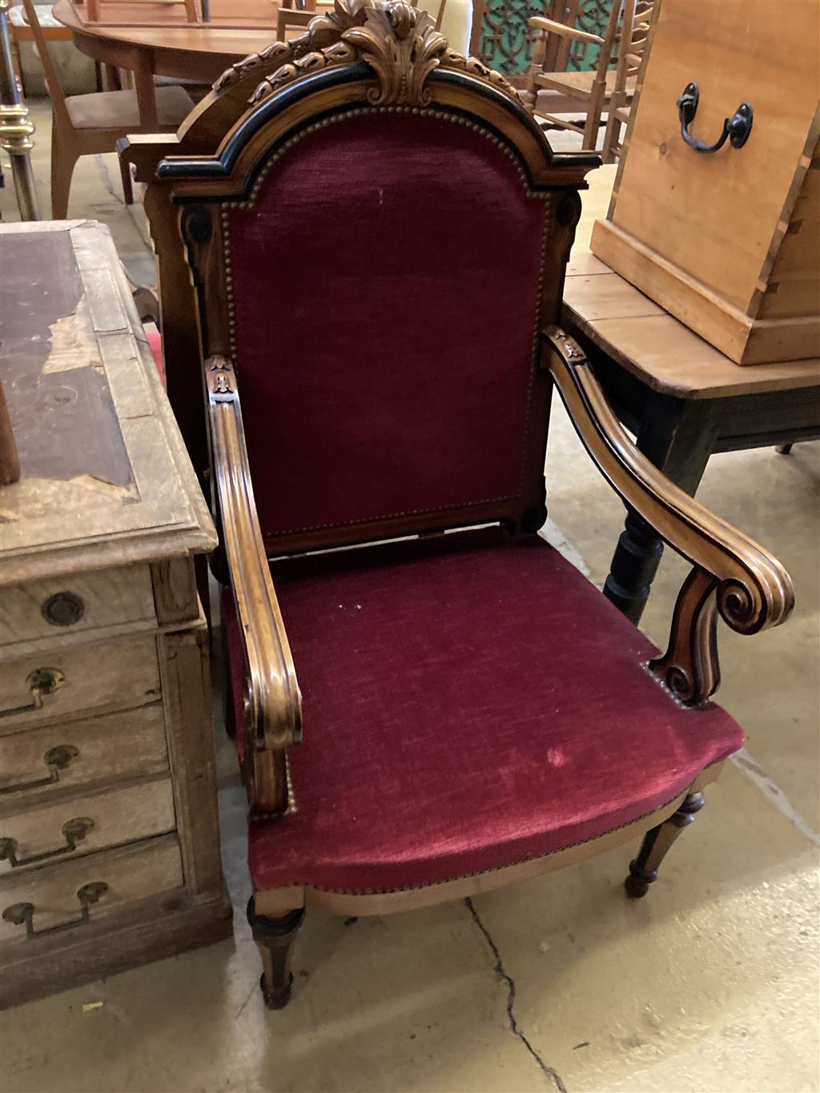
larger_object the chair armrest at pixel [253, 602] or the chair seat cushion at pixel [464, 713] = chair seat cushion
